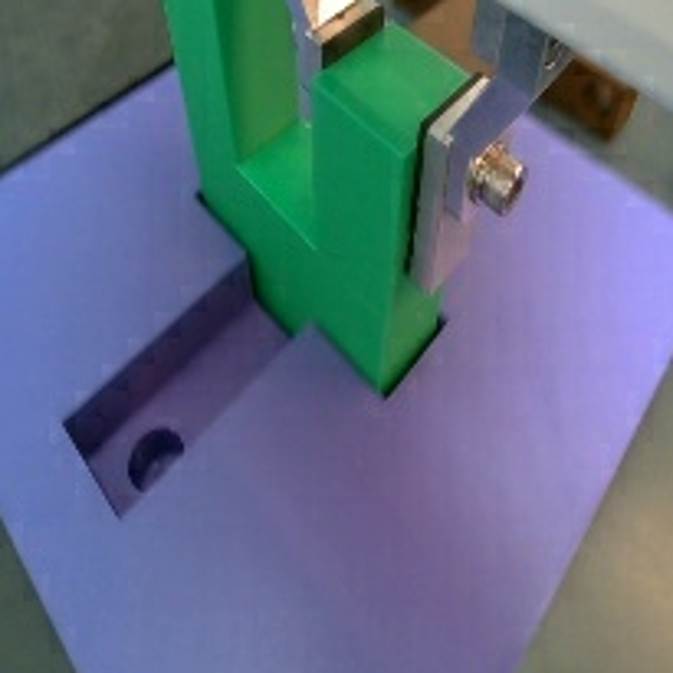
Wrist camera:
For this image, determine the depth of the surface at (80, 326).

I'd say 17.8 cm.

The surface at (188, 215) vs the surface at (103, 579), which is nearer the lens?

The surface at (103, 579) is nearer.

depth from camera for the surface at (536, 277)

Roughly 18.6 cm from the viewpoint.

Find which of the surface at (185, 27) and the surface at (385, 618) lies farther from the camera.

The surface at (185, 27), I'd say.

